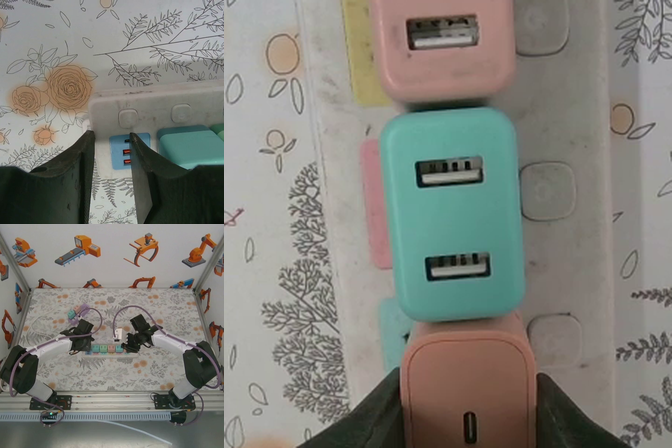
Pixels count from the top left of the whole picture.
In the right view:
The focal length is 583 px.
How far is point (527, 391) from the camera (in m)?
0.121
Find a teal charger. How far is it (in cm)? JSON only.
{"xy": [446, 215], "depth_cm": 11.2}
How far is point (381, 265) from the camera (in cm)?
15.4
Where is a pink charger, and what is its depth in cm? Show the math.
Pixel: (439, 22)
Endpoints: (374, 30), (512, 23)
Span in pixels = sqrt((512 - 374)^2 + (30 - 23)^2) = 138 px
Physical span: about 2.5 cm
Depth = focal length * physical span / span in pixels = 583 * 2.5 / 138 = 10.6 cm
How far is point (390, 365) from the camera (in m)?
0.160
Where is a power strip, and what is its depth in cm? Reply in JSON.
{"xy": [579, 104], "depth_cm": 15.0}
